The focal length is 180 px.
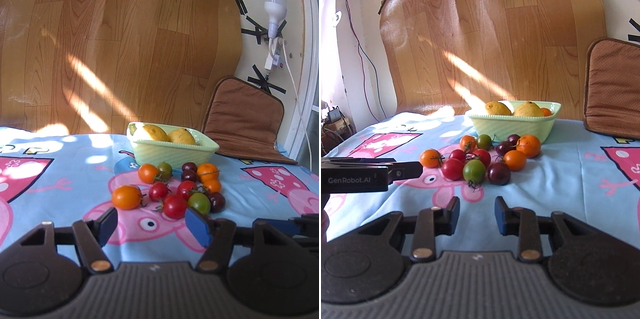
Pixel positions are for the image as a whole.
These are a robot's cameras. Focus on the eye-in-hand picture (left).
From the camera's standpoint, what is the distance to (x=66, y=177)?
253mm

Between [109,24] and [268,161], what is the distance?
0.599 meters

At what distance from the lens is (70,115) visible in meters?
0.463

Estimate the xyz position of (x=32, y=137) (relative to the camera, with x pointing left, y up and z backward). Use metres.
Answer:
(0.317, 0.060, -0.374)

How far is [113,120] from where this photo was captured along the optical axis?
1.661ft

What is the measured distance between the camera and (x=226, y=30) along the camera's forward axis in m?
0.433

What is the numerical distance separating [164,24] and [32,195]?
19.49 inches

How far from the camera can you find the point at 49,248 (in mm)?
60

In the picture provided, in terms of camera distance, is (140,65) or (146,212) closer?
(146,212)

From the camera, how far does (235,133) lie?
60.4 centimetres

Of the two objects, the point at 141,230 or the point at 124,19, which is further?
the point at 124,19

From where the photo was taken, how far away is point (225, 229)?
8.7 cm

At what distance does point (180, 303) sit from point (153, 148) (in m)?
0.276

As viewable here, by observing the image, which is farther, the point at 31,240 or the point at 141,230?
the point at 141,230

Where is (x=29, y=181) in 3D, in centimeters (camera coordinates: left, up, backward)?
(19.3, -3.1, -22.1)

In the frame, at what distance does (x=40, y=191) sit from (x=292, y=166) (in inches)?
27.34

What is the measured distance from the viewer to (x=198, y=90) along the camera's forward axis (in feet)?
1.720

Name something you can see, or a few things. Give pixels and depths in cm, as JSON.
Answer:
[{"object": "wood-grain sheet", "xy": [113, 61], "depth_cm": 42.3}, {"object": "blue cartoon-pig cloth", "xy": [52, 187], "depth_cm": 22.5}, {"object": "brown cushion", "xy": [243, 120], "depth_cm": 58.9}, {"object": "green tomato", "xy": [198, 202], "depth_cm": 21.9}, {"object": "mandarin", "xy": [208, 171], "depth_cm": 29.6}, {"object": "pale green bowl", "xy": [163, 152], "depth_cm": 31.4}]
